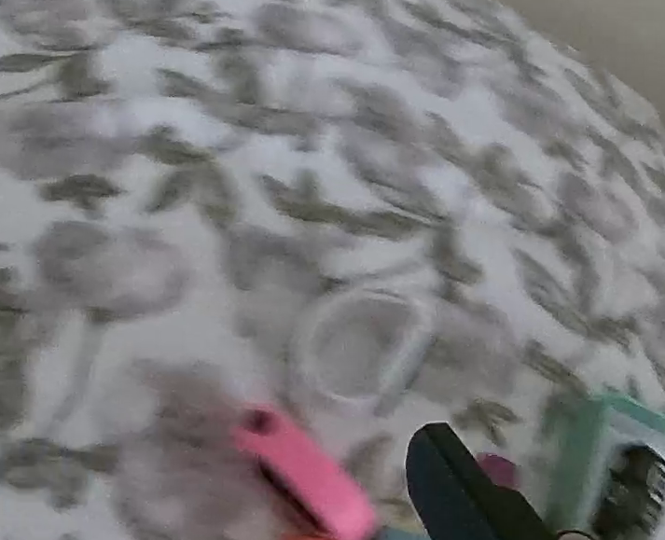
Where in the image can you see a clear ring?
(363, 353)

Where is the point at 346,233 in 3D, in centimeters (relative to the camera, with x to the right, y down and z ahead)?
(0.7, -1.7, 27.0)

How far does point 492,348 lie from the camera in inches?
10.67

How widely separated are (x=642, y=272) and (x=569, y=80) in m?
0.154

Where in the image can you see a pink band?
(302,474)

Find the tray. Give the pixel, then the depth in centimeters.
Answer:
(601, 427), 23.7 centimeters

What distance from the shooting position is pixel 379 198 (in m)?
0.285

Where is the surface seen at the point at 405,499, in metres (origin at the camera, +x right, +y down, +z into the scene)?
(0.034, 0.095, 0.228)

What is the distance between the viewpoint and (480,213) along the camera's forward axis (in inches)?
11.91

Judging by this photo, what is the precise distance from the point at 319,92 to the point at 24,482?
239mm

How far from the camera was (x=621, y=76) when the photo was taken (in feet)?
1.483

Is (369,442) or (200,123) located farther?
(200,123)

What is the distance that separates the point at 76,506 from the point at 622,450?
0.857ft

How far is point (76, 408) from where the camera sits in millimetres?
198

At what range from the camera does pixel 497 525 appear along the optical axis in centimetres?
8.1

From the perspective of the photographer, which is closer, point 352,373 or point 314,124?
point 352,373

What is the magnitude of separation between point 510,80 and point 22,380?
13.48 inches

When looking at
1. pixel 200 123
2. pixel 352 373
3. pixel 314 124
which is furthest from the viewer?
pixel 314 124

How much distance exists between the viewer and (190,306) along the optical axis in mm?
231

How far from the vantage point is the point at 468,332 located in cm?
27.0
